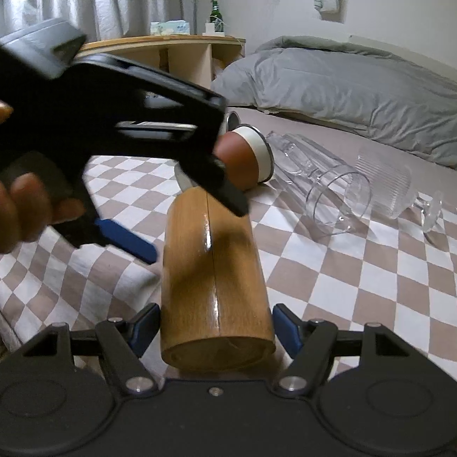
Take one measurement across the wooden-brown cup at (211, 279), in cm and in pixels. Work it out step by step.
Real size ≈ 5.8 cm
Edge pixels: (161, 279), (264, 279)
Apparent size = 264 - 161 = 103 px
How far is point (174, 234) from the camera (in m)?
0.16
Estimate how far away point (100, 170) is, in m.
0.41
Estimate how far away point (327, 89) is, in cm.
77.6
